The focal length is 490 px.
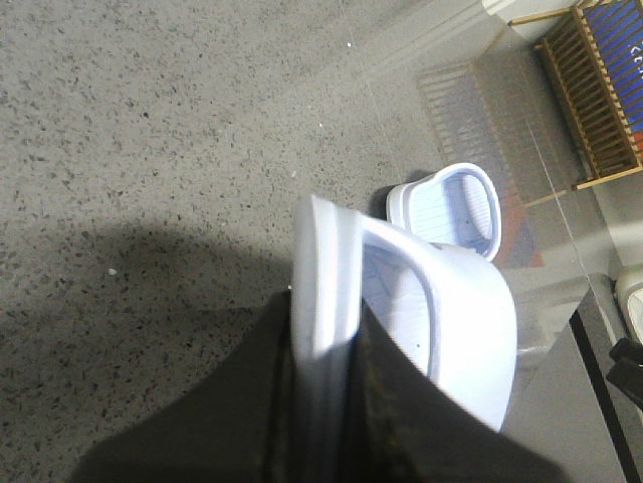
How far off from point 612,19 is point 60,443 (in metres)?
1.419

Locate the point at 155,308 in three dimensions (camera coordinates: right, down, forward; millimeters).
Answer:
(-73, 39, 216)

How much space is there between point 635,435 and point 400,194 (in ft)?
2.752

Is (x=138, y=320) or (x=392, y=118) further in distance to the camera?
(x=392, y=118)

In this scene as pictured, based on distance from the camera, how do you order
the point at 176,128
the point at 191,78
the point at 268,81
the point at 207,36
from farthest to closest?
the point at 268,81, the point at 207,36, the point at 191,78, the point at 176,128

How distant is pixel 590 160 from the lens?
1376 mm

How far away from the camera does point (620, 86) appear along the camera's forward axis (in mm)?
1227

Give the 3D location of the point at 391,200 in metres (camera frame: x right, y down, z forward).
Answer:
(0.055, -0.015, 0.391)

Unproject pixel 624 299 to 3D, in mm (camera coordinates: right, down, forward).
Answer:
(665, 176, 1093)

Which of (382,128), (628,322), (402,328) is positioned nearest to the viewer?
(402,328)

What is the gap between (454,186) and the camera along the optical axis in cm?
50.6

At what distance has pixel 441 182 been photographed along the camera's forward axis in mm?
483

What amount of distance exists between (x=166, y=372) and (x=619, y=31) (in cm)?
136.7

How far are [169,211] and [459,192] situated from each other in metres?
0.348

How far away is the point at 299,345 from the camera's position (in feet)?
0.334

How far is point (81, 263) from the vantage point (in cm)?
19.8

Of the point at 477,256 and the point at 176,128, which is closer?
the point at 477,256

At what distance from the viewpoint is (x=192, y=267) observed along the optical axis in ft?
0.783

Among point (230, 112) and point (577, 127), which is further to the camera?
point (577, 127)

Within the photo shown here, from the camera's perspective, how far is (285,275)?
0.289m

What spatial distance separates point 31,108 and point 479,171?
1.296 ft

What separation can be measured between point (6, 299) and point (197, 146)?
124mm

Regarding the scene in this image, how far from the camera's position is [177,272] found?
0.231 meters
